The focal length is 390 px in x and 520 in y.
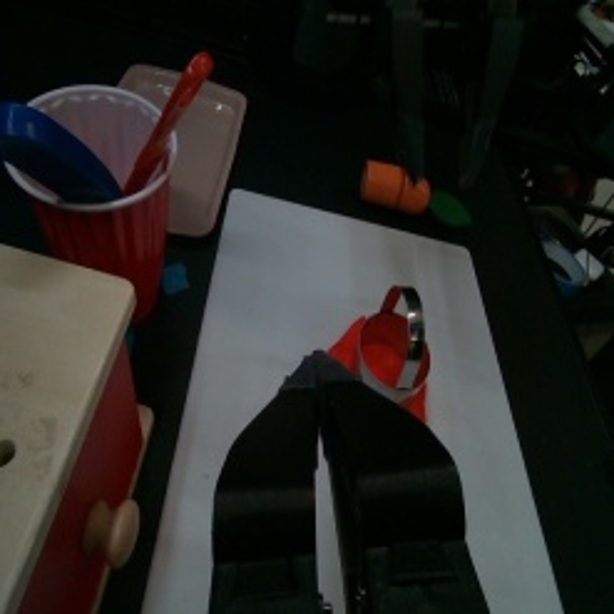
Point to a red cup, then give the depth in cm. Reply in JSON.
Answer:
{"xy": [110, 234], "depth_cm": 23.1}

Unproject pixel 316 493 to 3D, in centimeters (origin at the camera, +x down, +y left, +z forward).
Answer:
(9.7, -0.7, 26.8)

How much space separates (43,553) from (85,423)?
0.121 feet

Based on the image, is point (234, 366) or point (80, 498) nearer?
point (80, 498)

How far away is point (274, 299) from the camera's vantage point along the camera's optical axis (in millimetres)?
347

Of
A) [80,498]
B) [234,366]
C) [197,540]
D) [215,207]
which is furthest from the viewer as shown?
[215,207]

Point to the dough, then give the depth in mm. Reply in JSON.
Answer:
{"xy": [366, 359], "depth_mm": 309}

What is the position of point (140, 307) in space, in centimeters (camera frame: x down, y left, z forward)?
(0.0, 12.7, 29.4)

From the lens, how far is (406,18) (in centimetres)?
23.5

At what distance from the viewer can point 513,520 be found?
11.43 inches

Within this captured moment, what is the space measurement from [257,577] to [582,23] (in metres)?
1.075

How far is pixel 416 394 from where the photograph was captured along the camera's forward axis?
316 millimetres

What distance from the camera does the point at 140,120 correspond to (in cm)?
27.5

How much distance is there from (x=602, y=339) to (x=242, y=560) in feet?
3.087

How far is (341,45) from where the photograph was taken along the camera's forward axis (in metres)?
0.524

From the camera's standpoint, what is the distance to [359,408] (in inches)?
3.89

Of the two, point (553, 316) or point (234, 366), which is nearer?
point (234, 366)

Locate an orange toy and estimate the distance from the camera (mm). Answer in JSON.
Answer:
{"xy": [398, 185], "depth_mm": 428}

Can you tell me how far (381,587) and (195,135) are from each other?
1.451ft

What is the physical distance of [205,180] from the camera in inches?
16.01

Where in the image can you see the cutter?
[406,339]
